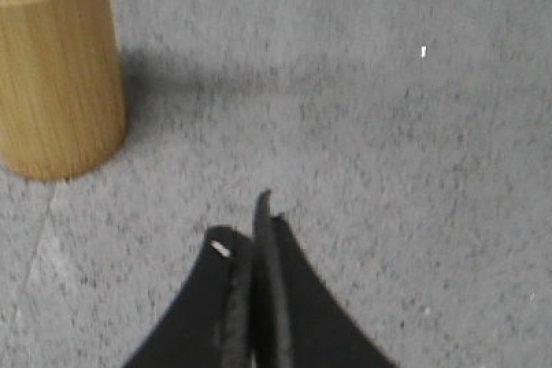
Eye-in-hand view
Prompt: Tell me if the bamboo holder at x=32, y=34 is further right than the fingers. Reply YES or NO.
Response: NO

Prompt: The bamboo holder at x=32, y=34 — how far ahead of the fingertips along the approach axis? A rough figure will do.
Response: The bamboo holder at x=32, y=34: 20 cm.

